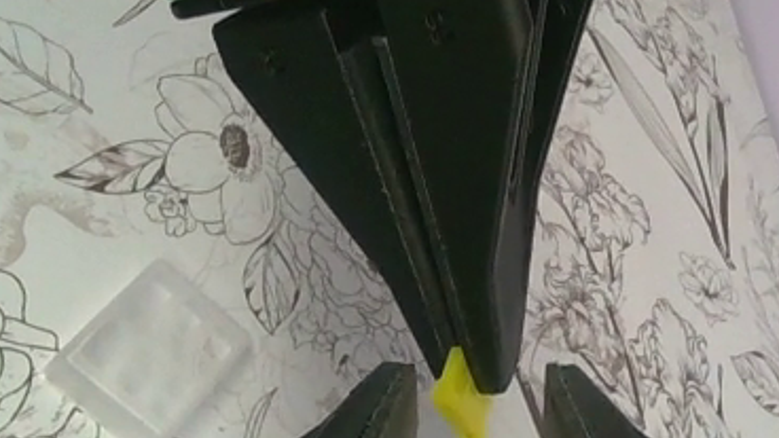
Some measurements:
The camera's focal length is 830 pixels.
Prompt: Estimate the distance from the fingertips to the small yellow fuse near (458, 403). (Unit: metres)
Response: 0.010 metres

